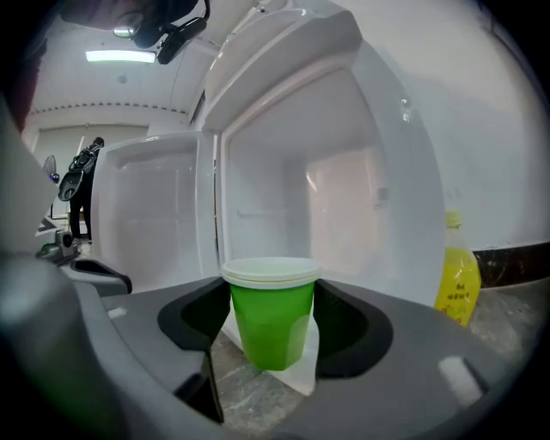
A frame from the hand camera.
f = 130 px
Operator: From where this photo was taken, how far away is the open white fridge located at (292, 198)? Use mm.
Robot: about 318 millimetres
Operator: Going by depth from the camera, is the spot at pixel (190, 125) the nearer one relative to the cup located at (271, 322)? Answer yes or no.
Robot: no
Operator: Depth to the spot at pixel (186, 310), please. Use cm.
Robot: about 4.7 centimetres
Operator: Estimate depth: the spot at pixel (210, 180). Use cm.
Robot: about 23.1 centimetres
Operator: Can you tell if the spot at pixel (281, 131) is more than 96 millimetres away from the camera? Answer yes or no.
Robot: yes
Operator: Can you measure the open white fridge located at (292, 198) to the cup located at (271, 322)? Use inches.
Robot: about 10.9 inches
